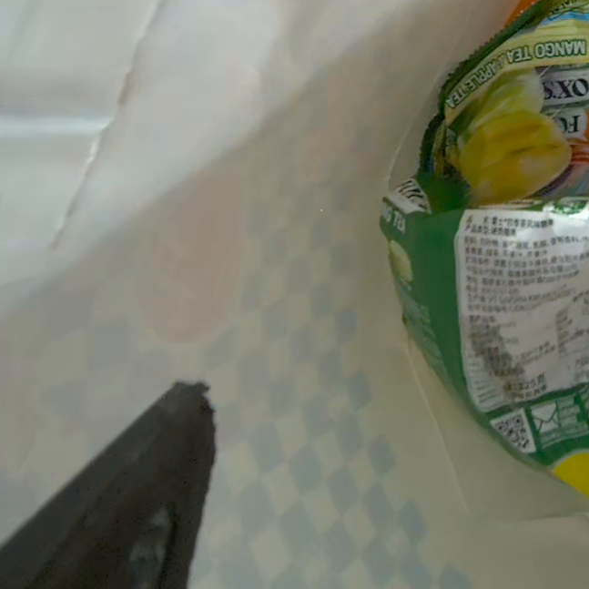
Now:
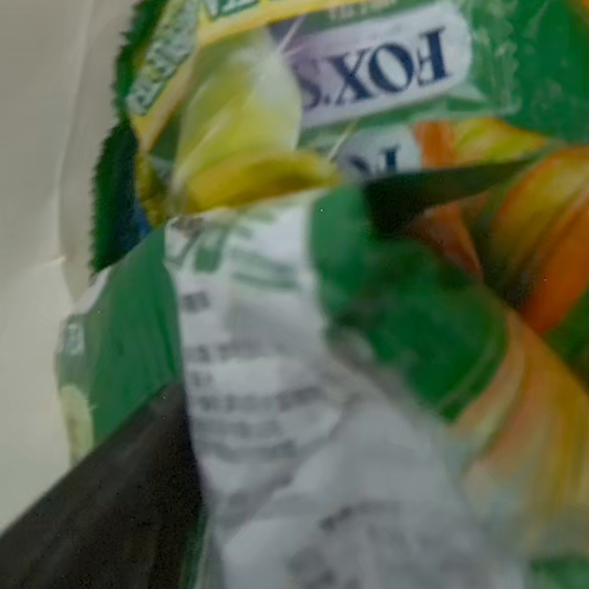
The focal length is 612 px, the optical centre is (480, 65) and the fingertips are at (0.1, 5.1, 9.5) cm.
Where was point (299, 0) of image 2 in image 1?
[548, 60]
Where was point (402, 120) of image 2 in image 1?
[582, 106]
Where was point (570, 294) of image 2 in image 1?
out of view
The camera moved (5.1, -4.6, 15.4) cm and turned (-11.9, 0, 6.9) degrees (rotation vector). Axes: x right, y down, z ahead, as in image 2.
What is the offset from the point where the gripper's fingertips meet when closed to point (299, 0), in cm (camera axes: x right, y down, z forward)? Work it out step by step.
Same point in image 1: (548, 60)
Lens distortion: small
Corrected for the turn = (548, 60) rotated by (11.9, 0, -6.9) degrees = (541, -77)
Shift in x = 541 - 299 = 242 px
Pixels from centre = 541 - 480 = 61 px
Depth = (focal length * move right - pixels from centre * move ahead) / shift = (612 * 5.1 - 61 * 15.4) / 242 = (3121.2 - 939.4) / 242 = 2181.8 / 242 = 9.0 cm
Right of the camera = (x - centre x) * depth / focal length = (299 - 480) * 9.0 / 612 = -2.7 cm
Down from the camera = (y - centre y) * depth / focal length = (0 - 65) * 9.0 / 612 = -1.0 cm
Offset = (right, down, depth) - fingertips = (-2.7, -1.0, 9.0) - (0.1, 5.1, 9.5) = (-2.8, -6.1, -0.5) cm
Between the fingers? no
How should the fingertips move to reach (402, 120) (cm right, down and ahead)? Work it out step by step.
Same point in image 1: (582, 106)
Lens distortion: small
Corrected for the turn = (582, 106) rotated by (11.9, 0, -6.9) degrees = (580, -34)
Shift in x = 580 - 402 = 178 px
Pixels from centre = 580 - 480 = 100 px
Depth = (focal length * move right - pixels from centre * move ahead) / shift = (612 * 5.1 - 100 * 15.4) / 178 = (3121.2 - 1540) / 178 = 1581.2 / 178 = 8.9 cm
Right of the camera = (x - centre x) * depth / focal length = (402 - 480) * 8.9 / 612 = -1.1 cm
Down from the camera = (y - centre y) * depth / focal length = (120 - 65) * 8.9 / 612 = 0.8 cm
Offset = (right, down, depth) - fingertips = (-1.1, 0.8, 8.9) - (0.1, 5.1, 9.5) = (-1.2, -4.3, -0.6) cm
Between the fingers? no
